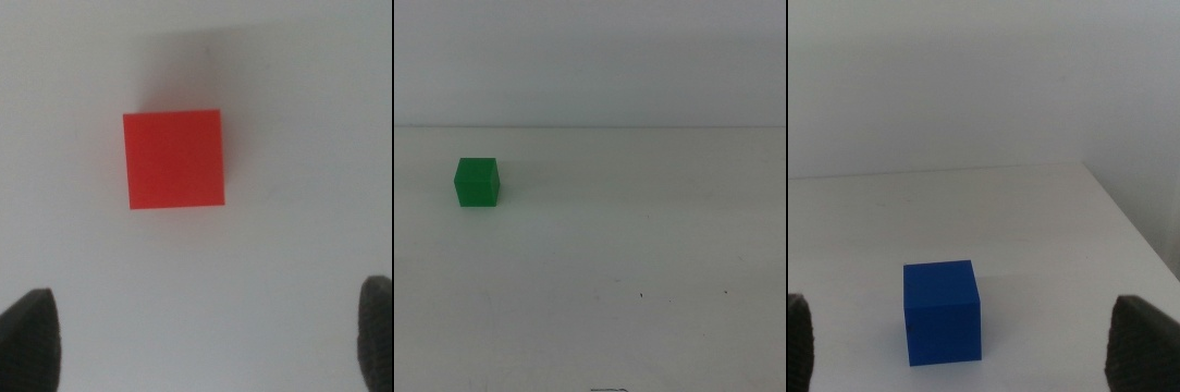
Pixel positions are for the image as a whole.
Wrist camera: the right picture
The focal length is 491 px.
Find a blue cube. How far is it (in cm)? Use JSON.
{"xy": [941, 310], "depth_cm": 31.4}
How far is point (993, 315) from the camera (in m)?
0.380
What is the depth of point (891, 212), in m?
0.556
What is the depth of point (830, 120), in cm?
63.2
